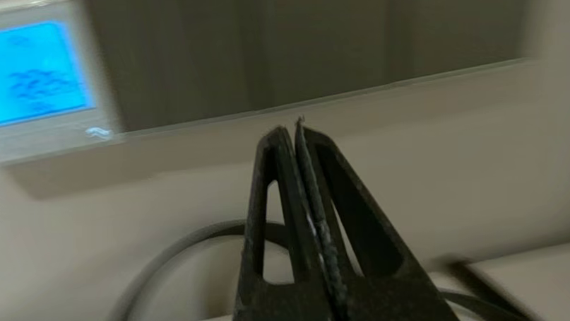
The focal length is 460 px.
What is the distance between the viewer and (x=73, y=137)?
0.821ft

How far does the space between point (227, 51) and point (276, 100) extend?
4.1 centimetres

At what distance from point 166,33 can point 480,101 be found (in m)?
0.220

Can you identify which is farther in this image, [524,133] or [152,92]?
[524,133]

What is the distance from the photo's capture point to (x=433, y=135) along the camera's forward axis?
33.6cm

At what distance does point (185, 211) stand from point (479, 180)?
0.228 m

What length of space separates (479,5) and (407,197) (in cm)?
14.6

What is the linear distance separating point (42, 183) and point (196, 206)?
4.12 inches

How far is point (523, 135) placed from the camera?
356mm

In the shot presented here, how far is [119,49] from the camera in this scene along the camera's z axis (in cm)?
23.3

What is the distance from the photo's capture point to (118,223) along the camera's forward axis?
0.313 metres

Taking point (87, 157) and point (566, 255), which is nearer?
point (87, 157)

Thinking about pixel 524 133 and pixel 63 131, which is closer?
pixel 63 131

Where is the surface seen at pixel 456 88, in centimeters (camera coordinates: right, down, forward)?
(11.4, -4.8, 32.0)

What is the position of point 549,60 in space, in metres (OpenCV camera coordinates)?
(0.177, -0.067, 0.327)

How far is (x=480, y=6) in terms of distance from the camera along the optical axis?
0.929 ft

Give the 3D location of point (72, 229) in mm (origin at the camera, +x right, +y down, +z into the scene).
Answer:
(-151, 49, 307)

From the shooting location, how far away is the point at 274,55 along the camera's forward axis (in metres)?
0.257

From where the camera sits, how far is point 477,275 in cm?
40.1

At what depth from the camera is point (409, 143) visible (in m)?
0.335

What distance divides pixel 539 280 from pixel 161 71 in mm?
353
